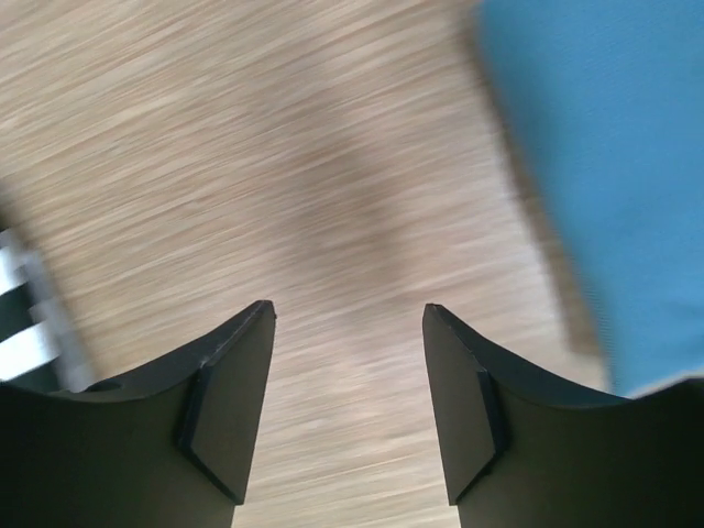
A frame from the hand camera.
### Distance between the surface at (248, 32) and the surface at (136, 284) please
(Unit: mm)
134 mm or so.

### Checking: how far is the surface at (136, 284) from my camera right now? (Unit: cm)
That's 22.0 cm.

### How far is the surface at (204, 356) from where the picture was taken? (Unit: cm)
Close to 9.5 cm.

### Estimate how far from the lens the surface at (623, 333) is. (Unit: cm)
Around 16.5 cm.

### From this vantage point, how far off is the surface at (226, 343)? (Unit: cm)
10.3 cm from the camera.

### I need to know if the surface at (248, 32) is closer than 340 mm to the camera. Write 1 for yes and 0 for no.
1

